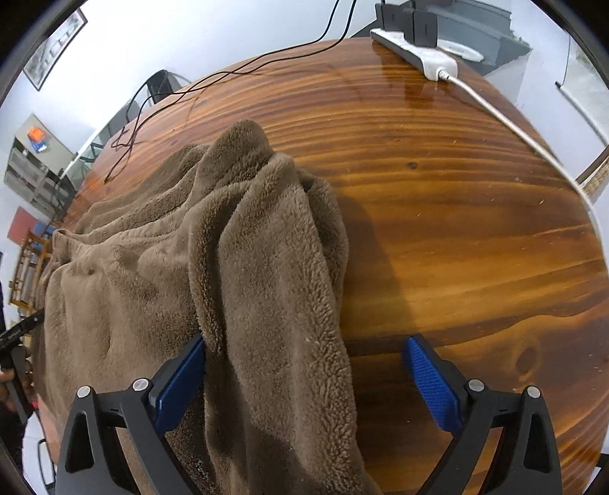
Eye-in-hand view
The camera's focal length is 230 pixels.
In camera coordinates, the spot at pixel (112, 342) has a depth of 4.4 inches.
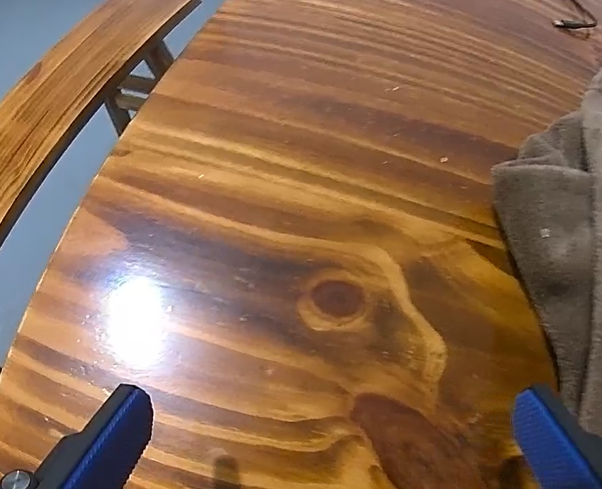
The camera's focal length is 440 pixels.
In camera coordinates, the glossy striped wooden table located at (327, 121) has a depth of 9.1 inches.
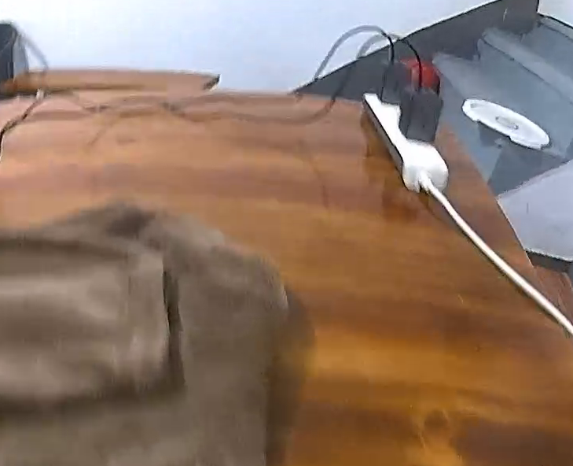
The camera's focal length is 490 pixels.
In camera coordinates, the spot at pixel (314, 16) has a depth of 80.1 inches.
